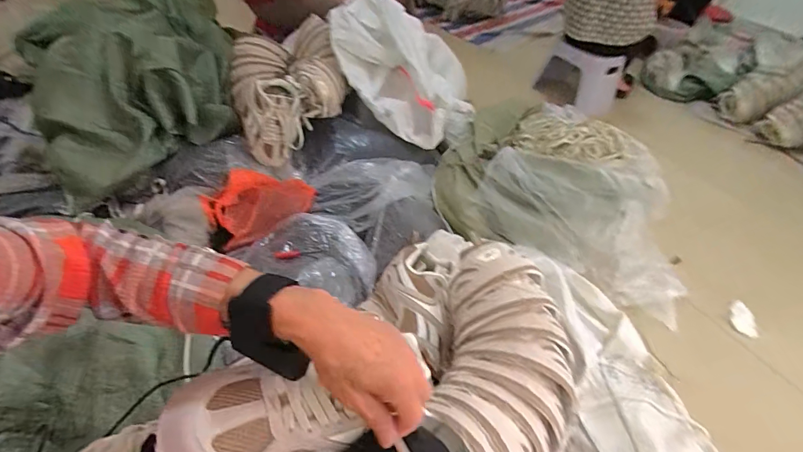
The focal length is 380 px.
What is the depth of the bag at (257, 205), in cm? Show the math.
Opposite edges: (213, 248), (315, 189)
Physical size ~ 29.0 cm
Size in pixels = sqrt((315 - 213)**2 + (248 - 189)**2) = 118 px
Depth = focal length * physical size / size in pixels = 380 * 29.0 / 118 = 93.4 cm
